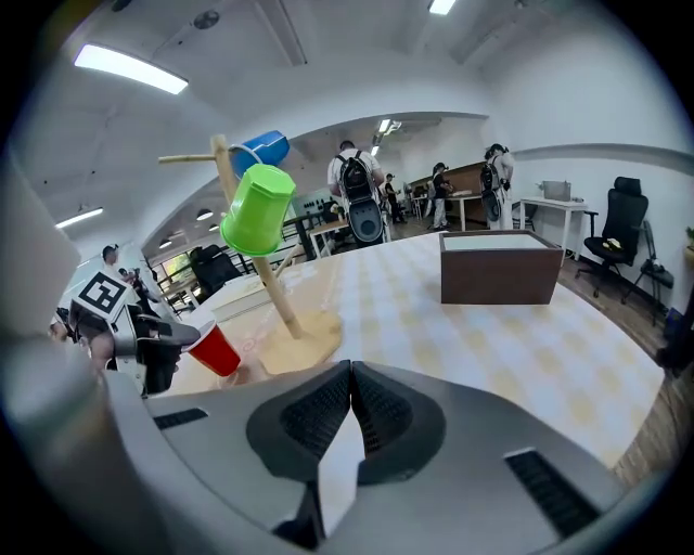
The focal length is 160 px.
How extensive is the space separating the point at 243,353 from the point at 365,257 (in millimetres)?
487

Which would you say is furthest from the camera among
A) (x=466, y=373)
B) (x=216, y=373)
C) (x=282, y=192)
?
(x=216, y=373)

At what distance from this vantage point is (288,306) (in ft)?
0.84

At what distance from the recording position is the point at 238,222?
138mm

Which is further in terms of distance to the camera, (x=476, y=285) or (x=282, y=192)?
(x=476, y=285)

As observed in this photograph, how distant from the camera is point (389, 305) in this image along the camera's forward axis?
315mm

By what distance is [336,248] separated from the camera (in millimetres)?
4044

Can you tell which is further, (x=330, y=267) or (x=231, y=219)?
(x=330, y=267)

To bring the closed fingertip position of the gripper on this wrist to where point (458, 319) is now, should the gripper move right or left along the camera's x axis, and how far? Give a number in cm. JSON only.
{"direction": "right", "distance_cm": 18.4}

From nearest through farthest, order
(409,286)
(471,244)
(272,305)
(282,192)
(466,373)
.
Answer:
(282,192), (466,373), (471,244), (409,286), (272,305)

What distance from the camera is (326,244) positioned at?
3.38 metres

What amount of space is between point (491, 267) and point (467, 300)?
0.07m

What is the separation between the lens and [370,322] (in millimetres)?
287

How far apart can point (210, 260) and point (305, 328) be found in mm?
2429

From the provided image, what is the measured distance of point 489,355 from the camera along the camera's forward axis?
162 millimetres

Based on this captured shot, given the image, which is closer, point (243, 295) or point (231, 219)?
point (231, 219)

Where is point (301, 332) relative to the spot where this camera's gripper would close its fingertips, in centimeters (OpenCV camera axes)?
(-7.4, 3.8, 17.0)

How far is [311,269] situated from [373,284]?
0.32 m

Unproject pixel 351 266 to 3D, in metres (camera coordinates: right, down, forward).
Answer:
(0.013, -0.049, 0.561)

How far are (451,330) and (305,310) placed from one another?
0.30m

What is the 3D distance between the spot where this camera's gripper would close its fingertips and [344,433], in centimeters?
12.6

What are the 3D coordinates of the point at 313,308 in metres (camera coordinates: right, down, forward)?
(-0.081, 0.066, 0.380)

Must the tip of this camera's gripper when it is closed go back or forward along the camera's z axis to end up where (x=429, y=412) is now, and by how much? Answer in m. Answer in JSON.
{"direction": "back", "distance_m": 0.059}

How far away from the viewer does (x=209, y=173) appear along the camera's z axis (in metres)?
2.22

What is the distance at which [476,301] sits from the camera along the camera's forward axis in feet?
0.79

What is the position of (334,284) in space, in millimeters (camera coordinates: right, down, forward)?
(-39, 12, 468)

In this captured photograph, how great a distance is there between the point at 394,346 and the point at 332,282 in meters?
0.30
